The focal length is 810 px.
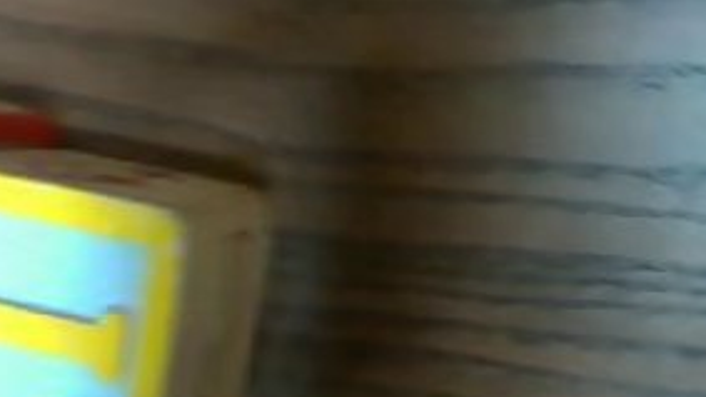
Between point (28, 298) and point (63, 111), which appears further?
point (63, 111)

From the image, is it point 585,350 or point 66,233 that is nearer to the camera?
point 66,233

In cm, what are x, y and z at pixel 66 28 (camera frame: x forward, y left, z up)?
(11.0, 3.6, 2.1)

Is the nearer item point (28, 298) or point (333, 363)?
point (28, 298)

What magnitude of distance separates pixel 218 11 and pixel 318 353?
0.04 meters

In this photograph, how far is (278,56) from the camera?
106 millimetres

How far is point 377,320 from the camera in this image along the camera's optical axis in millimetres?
105

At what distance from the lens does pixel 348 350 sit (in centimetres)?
10.6

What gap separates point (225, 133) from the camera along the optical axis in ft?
0.35

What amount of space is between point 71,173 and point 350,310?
0.04m

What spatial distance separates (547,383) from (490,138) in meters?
0.03

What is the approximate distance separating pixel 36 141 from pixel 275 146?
0.03 meters

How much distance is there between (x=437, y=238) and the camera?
0.10m

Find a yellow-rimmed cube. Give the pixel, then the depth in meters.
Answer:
[28, 323], 0.080 meters

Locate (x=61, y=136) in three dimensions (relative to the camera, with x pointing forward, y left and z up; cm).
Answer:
(11.1, 3.8, 0.8)

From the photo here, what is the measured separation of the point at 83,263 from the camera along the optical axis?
0.08 metres

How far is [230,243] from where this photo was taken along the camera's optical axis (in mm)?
92

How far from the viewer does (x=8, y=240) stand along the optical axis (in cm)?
8.0
